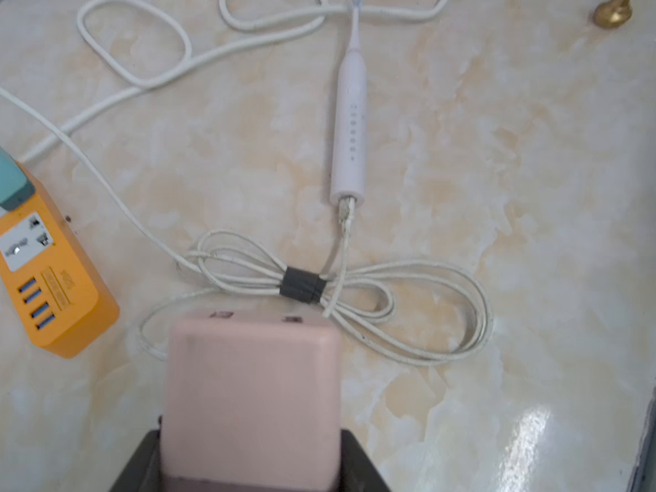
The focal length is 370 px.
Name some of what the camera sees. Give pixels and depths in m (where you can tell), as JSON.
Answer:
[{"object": "black band", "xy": [299, 287]}, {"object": "orange power strip", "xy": [48, 275], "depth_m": 0.218}, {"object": "pink charger block", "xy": [251, 374], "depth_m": 0.074}, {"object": "corded toothbrush", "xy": [348, 121], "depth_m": 0.293}]

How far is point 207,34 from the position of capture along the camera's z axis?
368 mm

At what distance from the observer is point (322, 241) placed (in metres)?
0.276

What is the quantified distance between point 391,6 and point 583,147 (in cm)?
21.0

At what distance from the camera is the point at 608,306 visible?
26.8cm

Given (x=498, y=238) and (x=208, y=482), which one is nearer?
(x=208, y=482)

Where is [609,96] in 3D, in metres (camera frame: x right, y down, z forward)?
(0.213, -0.109, 0.341)

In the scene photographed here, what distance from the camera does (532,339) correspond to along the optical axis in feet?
0.839

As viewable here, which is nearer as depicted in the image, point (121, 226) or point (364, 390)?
point (364, 390)

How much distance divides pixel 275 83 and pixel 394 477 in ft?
0.989

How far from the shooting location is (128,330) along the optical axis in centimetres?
23.7

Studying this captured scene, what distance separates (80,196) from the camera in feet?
0.917

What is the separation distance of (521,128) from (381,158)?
0.109 metres

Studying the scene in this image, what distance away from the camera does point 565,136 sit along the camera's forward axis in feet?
1.062

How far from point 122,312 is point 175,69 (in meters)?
0.222

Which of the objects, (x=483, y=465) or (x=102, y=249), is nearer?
(x=483, y=465)

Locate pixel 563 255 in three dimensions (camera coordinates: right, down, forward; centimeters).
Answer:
(14.9, 0.6, 28.1)

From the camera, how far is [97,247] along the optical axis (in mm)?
261
